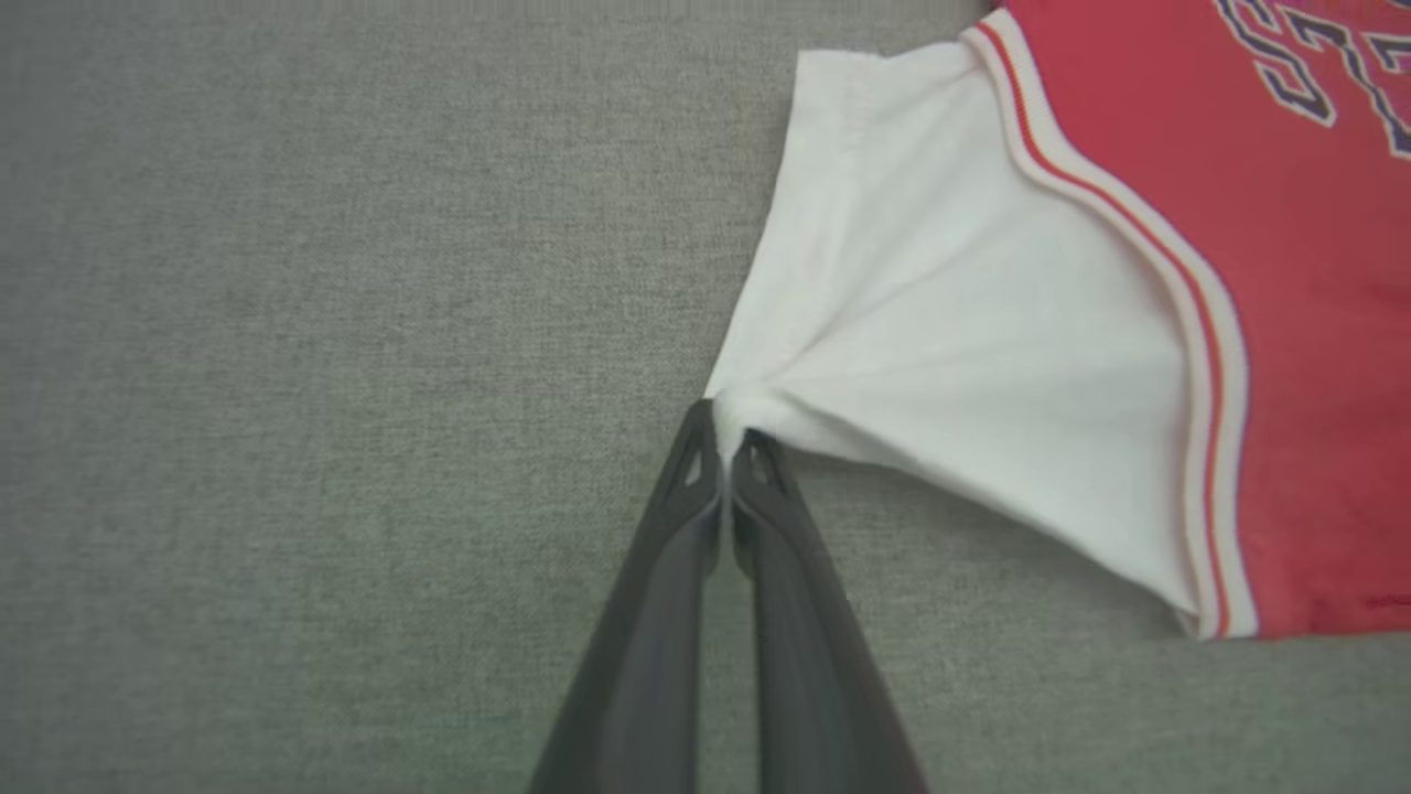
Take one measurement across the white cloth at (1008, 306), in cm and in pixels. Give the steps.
Actual size ≈ 9.9 cm
Edge pixels: (766, 225), (1183, 365)
Size in pixels = √((1183 − 766)² + (365 − 225)²) = 440 px
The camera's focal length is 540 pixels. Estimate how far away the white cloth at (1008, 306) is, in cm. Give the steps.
Depth = focal length × actual size ÷ size in pixels = 540 × 9.9 ÷ 440 = 12.2 cm
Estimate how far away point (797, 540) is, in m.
0.072
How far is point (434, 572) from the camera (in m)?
0.106
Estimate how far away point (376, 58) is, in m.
0.148
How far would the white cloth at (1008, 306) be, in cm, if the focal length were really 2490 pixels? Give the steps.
Depth = focal length × actual size ÷ size in pixels = 2490 × 9.9 ÷ 440 = 56.0 cm
